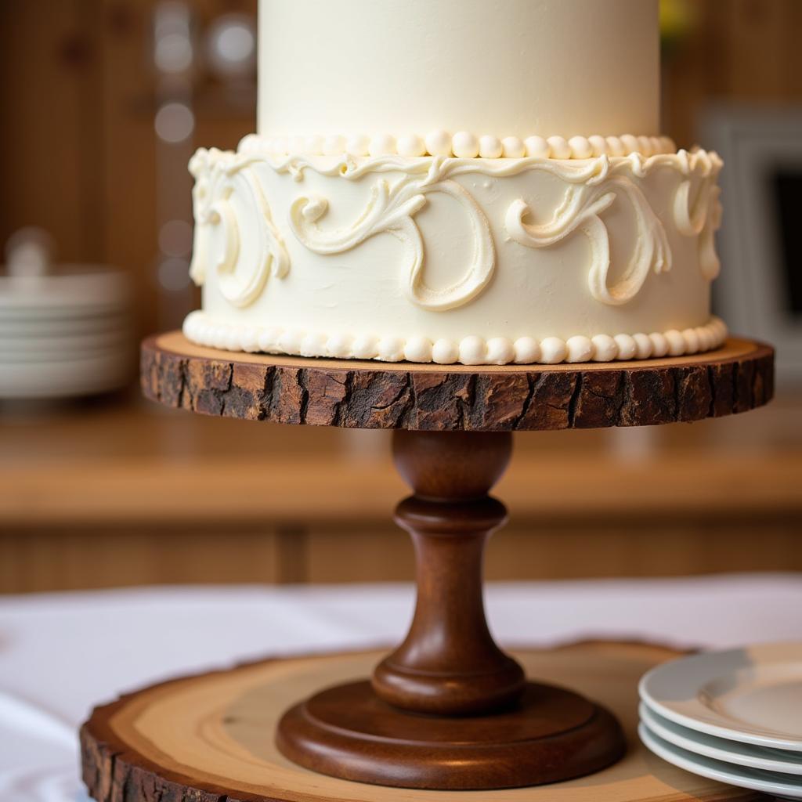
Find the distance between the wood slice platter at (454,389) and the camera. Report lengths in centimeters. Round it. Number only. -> 102
